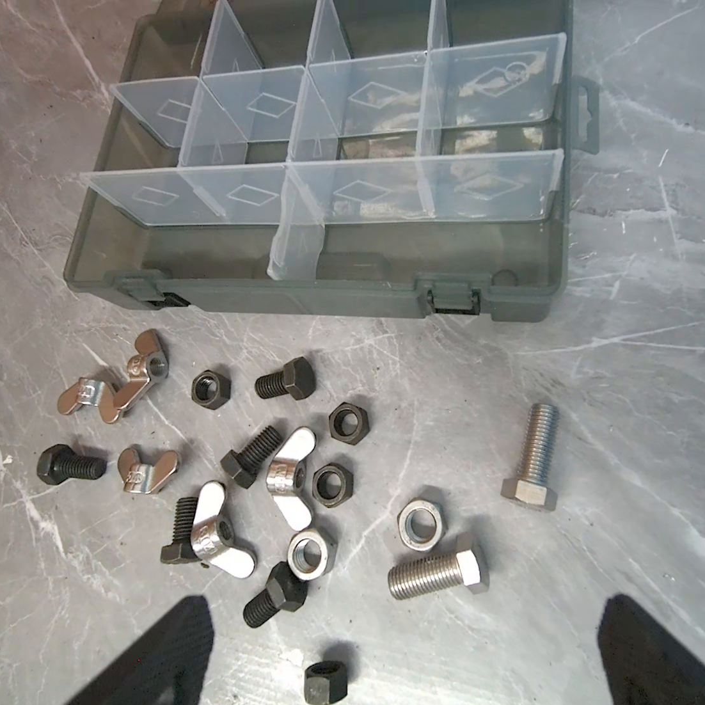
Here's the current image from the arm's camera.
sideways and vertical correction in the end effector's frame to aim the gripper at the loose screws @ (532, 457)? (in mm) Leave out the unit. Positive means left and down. -67, 46
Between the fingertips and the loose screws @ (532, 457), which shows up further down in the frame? the fingertips
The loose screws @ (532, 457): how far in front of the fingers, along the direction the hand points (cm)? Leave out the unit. 11.4
